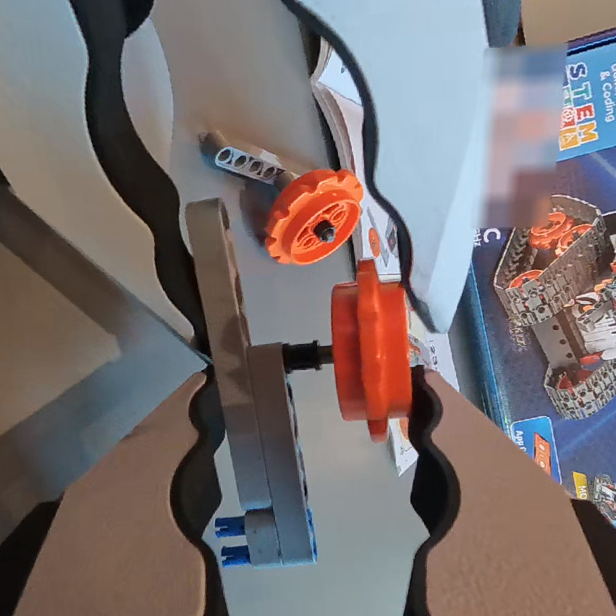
From the lens, the surface at 596,465 is about 15.0 inches away.
Between the surface at 64,87 and the surface at 7,239, the one more in the foreground is the surface at 64,87.
Weighing the surface at 591,576 against the surface at 276,402 for camera distance, the nearer is the surface at 591,576.
The estimated depth of the surface at 593,521 from the camera is 3.2 inches.
The real-world distance between the surface at 64,87 and the surface at 593,521 is approximately 4.1 inches.
